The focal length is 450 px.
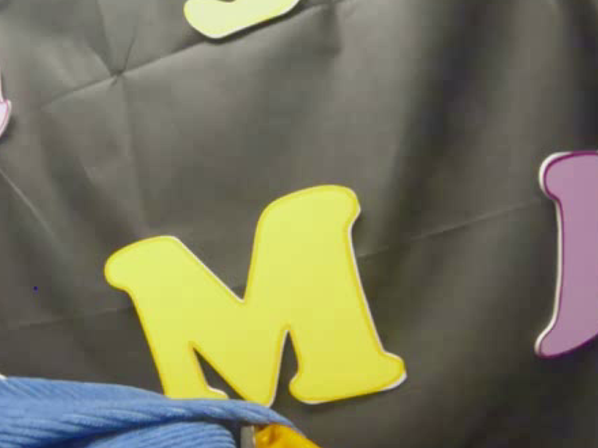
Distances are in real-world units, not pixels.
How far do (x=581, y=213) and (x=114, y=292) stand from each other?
64.1 cm

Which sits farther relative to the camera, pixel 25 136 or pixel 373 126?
pixel 25 136

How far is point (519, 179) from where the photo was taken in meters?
0.49

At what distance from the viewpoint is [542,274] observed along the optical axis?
48.3 cm

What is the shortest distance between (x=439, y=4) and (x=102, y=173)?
0.58 meters

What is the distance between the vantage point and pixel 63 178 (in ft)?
1.98

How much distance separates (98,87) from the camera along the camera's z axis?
617 millimetres

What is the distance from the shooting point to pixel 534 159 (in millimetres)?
489

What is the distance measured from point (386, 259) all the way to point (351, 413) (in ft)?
0.74

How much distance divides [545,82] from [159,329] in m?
0.65

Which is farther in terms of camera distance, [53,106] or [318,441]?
[53,106]

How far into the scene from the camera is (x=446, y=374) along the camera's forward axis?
0.49 m

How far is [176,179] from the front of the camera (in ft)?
1.89

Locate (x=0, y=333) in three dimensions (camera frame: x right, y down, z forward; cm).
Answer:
(-49.9, 21.0, 58.8)

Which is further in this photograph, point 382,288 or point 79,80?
point 79,80

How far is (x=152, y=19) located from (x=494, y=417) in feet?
2.79

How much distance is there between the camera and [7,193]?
0.61 meters

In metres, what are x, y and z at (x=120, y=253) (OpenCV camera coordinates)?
(-0.246, 0.045, 0.564)

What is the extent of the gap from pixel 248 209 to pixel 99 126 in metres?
0.29

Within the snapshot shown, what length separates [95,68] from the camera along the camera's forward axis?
624mm

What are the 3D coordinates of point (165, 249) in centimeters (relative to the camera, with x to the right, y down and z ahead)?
(-17.6, 3.7, 55.4)
